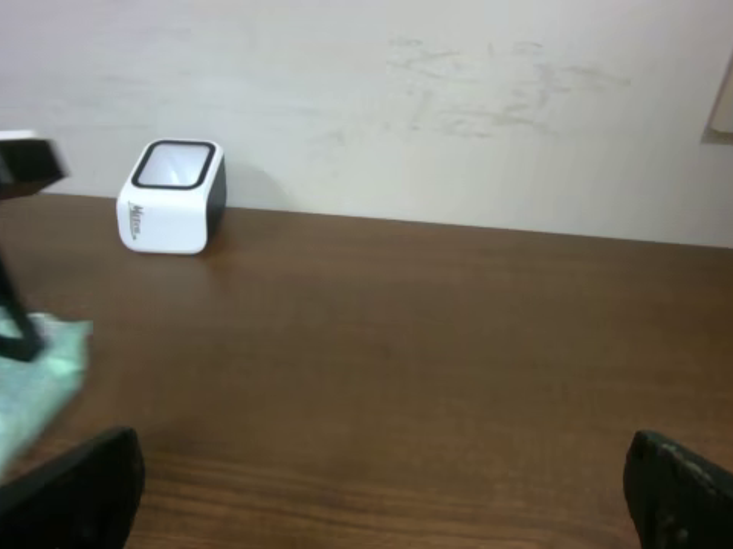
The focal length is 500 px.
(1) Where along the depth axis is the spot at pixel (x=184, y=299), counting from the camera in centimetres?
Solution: 45.5 centimetres
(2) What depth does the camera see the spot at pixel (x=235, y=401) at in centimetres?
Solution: 34.5 centimetres
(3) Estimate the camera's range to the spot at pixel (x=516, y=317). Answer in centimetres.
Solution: 45.5 centimetres
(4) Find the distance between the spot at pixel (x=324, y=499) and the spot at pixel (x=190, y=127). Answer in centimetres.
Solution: 48.5 centimetres
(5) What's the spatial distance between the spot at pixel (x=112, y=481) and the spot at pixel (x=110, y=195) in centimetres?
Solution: 66.1 centimetres
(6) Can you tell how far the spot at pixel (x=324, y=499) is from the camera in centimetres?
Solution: 28.1 centimetres
